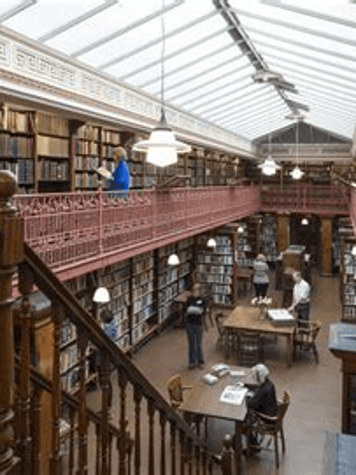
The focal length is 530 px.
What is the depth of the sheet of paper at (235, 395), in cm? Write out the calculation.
Opposite edges: (219, 395), (246, 395)
Actual size ~ 34.6 cm
Apparent size = 246 - 219 = 27 px
Distance from the camera = focal length * actual size / apparent size = 530 * 34.6 / 27 = 679.2 cm
